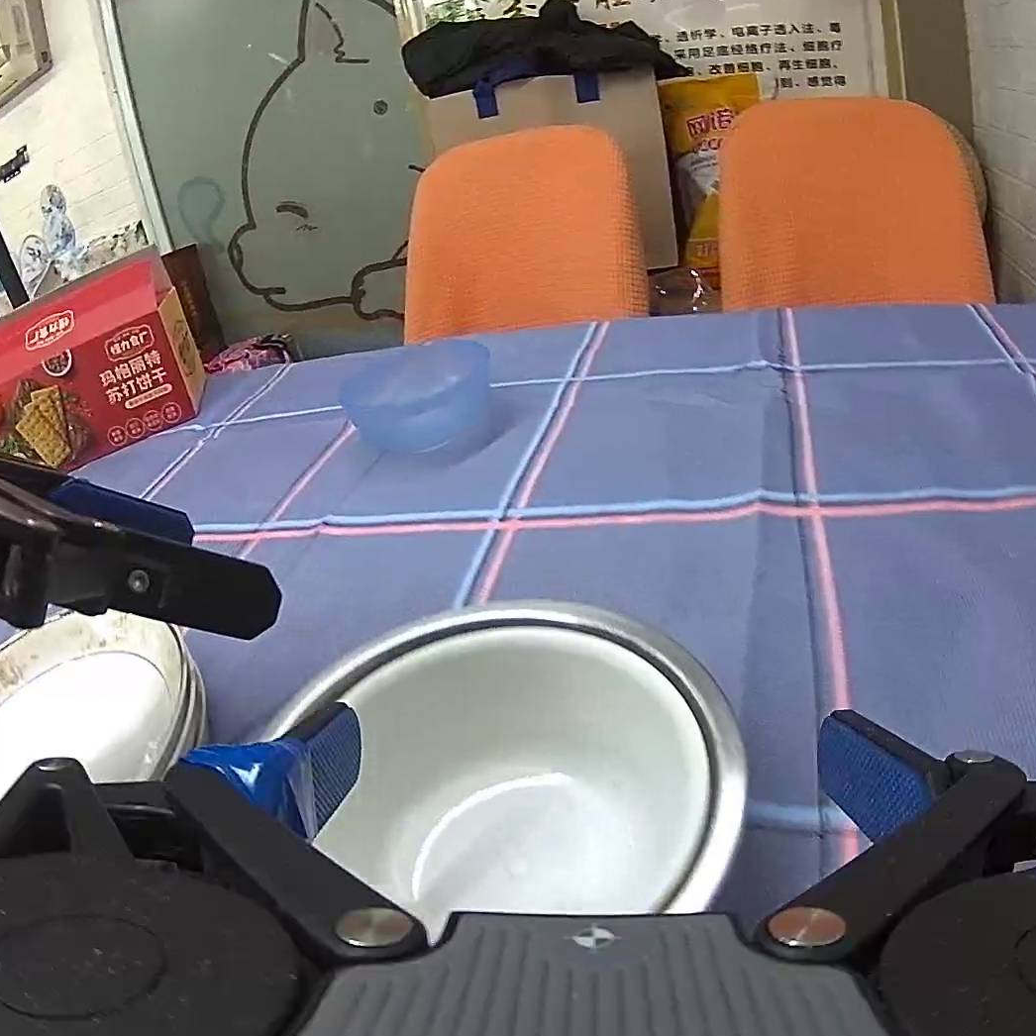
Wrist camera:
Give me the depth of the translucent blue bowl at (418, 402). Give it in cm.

approx. 42.7 cm

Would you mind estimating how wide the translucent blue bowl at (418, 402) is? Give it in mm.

approx. 95 mm

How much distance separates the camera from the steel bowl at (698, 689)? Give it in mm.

approx. 196 mm

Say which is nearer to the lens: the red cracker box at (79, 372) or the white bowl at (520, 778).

the white bowl

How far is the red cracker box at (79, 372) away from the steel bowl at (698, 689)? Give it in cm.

approx. 63.1 cm

